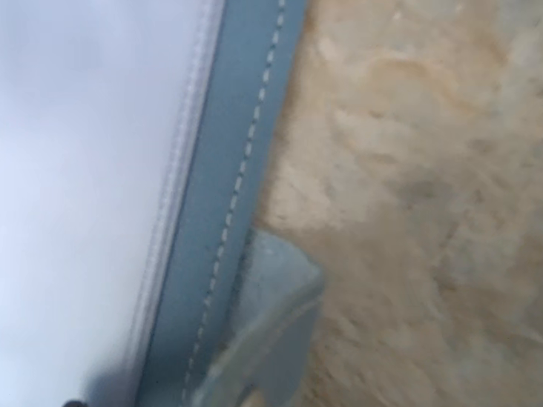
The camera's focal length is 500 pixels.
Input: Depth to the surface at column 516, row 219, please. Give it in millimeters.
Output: 93 millimeters
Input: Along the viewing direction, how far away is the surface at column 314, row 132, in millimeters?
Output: 91 millimeters
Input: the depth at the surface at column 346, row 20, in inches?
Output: 3.4 inches
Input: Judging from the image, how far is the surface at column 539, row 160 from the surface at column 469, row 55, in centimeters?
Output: 1.8 centimeters
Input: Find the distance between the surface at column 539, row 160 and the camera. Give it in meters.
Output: 0.091 meters
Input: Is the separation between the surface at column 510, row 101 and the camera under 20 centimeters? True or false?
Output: True
